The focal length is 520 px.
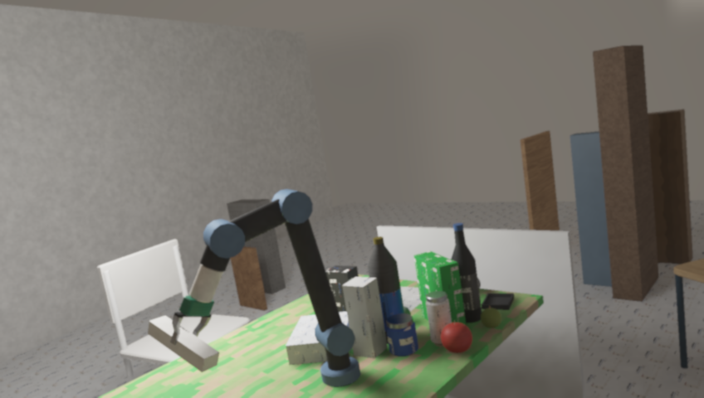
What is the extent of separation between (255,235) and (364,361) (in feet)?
1.65

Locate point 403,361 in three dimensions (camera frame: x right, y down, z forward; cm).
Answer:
(13.8, 43.9, 141.2)

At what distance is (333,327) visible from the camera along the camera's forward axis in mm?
1314

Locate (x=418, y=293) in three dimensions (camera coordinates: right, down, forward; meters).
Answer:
(0.241, 0.344, 1.905)

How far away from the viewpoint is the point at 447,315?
145.9 cm

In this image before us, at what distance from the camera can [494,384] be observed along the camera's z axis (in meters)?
2.20

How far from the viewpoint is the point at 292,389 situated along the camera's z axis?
135.6cm

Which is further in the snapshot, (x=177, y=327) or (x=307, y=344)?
(x=307, y=344)

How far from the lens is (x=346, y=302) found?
1.46m

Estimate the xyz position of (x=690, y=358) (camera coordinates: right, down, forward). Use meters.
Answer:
(1.530, 0.723, 2.360)

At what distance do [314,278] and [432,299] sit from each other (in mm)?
365

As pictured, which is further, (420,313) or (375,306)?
(420,313)

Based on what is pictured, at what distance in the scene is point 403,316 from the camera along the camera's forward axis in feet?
4.82

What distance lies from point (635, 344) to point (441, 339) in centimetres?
164.6

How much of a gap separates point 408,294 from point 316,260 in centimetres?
70.9

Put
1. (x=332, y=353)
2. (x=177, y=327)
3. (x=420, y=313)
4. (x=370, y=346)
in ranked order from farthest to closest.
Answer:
(x=420, y=313) → (x=370, y=346) → (x=332, y=353) → (x=177, y=327)

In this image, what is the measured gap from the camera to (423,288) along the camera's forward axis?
1626mm

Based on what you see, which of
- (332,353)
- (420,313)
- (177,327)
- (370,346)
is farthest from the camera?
(420,313)

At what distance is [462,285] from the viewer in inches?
61.70

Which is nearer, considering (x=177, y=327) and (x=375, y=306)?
(x=177, y=327)

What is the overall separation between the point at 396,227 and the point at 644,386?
1241mm

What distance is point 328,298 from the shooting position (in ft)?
4.30

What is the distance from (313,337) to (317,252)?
34.7 centimetres
